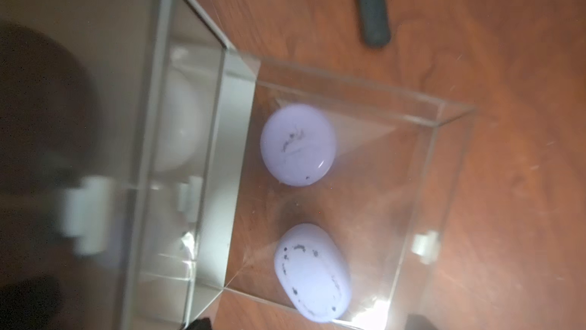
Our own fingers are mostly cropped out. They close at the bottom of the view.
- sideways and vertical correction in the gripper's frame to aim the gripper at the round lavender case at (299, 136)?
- left 0.7 centimetres, then up 3.8 centimetres
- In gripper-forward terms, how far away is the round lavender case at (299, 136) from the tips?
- around 9.0 centimetres
